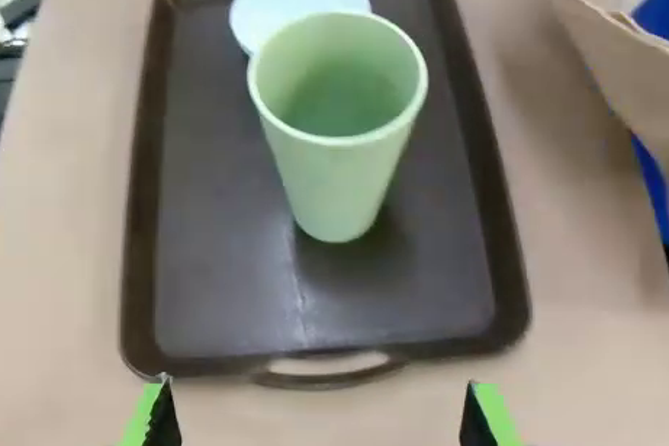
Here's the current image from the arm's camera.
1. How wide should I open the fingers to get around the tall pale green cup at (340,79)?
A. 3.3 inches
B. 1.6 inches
A
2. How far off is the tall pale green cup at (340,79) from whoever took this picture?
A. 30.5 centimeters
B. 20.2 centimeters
A
